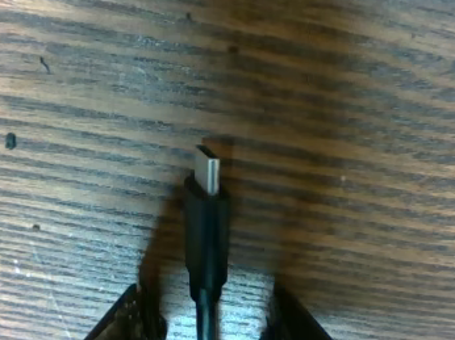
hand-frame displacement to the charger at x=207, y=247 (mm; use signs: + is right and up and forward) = -2, 14, 3
